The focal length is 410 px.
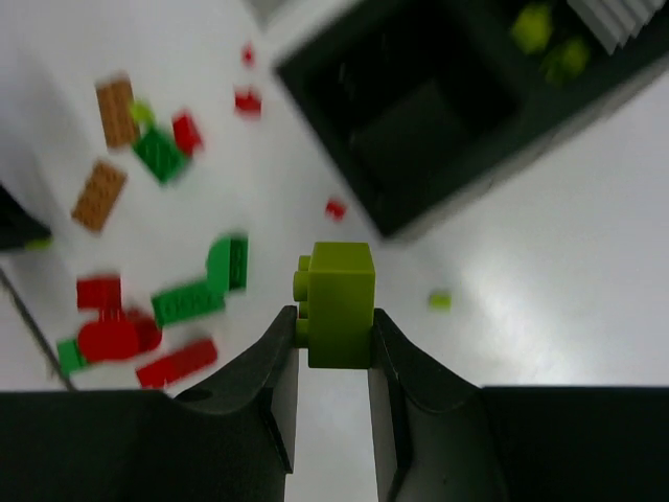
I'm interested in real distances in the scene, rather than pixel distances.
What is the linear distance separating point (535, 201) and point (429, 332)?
0.125 meters

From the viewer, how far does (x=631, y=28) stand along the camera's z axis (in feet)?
0.750

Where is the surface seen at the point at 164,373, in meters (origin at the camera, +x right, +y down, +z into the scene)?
(-0.131, 0.087, 0.303)

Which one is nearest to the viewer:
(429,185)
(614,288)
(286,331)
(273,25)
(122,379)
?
(286,331)

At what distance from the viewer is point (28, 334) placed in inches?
15.84

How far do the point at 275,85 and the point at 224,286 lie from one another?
17.3 cm

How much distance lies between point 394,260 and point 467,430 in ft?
0.927

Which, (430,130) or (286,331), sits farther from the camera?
(430,130)

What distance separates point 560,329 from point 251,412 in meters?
0.295

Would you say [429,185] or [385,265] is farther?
[385,265]

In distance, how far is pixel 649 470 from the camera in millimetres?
30

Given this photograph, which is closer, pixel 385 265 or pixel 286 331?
pixel 286 331

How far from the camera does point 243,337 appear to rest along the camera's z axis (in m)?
0.354

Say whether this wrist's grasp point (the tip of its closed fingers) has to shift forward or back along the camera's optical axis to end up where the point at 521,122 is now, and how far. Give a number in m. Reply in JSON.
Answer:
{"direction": "forward", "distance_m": 0.032}

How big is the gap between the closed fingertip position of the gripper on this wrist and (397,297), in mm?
181

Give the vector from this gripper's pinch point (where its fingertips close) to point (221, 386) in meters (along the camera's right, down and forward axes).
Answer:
(-0.020, 0.003, -0.070)

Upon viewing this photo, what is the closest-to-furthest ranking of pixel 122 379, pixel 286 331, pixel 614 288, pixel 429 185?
1. pixel 286 331
2. pixel 429 185
3. pixel 614 288
4. pixel 122 379

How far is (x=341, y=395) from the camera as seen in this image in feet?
1.097

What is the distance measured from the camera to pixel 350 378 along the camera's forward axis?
33.2 centimetres

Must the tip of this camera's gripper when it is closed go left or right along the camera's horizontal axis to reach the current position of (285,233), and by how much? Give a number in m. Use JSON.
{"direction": "left", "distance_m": 0.044}

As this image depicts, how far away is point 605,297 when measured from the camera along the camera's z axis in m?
0.289

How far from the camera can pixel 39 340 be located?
0.403m

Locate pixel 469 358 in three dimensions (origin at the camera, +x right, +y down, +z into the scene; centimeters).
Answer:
(9.7, 7.7, 31.1)

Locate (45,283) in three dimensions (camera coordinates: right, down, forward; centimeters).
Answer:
(-29.5, 2.8, 40.5)

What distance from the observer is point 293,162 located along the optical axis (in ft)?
1.125

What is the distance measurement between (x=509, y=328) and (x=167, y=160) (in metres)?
0.307

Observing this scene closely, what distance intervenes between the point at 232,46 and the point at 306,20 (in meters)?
0.070
